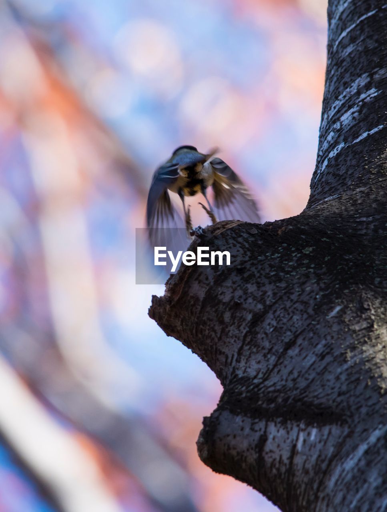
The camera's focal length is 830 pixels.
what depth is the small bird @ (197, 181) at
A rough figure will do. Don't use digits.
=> seventy centimetres
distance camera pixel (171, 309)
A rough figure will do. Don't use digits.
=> forty-nine centimetres
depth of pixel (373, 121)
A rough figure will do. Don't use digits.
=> fifty-four centimetres
